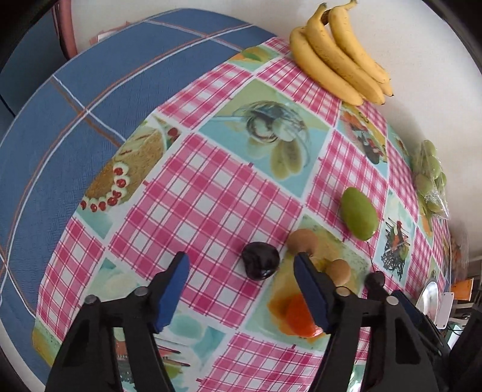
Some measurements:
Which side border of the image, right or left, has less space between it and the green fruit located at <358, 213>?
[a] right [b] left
a
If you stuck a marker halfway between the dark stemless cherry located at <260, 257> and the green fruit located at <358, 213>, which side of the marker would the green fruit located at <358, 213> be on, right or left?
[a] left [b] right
b
